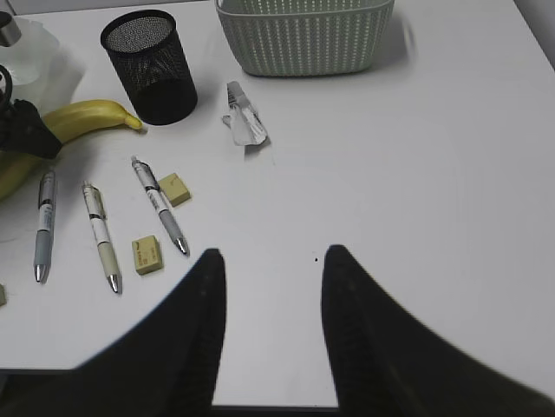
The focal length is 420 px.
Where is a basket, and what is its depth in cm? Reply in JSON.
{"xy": [278, 38], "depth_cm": 47.4}
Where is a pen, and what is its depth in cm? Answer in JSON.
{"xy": [143, 171], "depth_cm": 44.2}
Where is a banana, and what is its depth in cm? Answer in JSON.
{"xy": [75, 119], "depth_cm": 47.5}
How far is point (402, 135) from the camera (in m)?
0.440
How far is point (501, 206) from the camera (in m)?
0.375
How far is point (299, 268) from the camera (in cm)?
36.0
